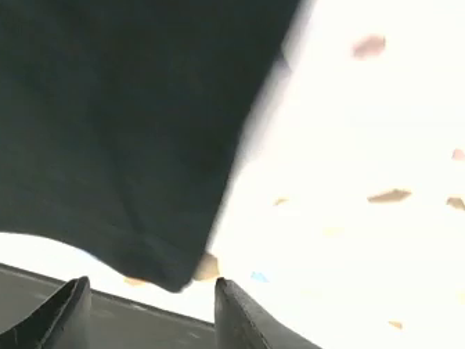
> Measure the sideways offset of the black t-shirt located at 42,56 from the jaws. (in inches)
left by 1.2
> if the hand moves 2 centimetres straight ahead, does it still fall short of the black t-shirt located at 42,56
yes
